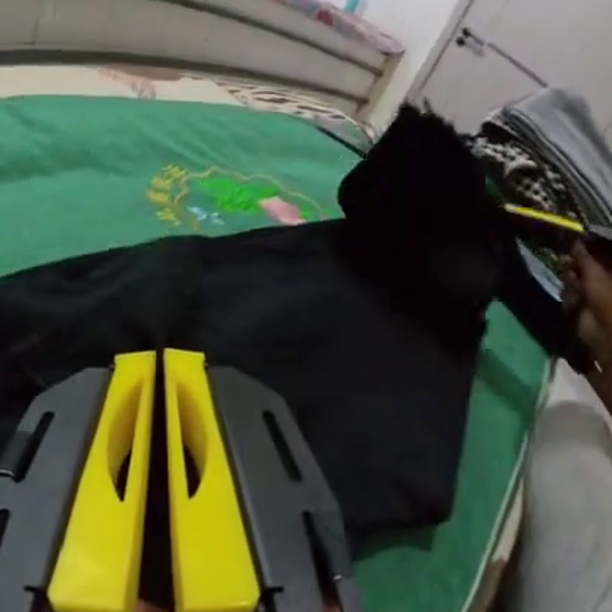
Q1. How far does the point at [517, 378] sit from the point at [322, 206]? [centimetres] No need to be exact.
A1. 42 centimetres

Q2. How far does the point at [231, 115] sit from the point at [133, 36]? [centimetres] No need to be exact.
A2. 80 centimetres

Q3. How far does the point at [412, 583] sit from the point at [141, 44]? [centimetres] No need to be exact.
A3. 163 centimetres

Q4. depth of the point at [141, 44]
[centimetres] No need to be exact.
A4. 125 centimetres

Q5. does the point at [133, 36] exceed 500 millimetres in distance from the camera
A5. yes

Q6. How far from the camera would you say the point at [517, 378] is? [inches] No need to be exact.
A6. 26 inches

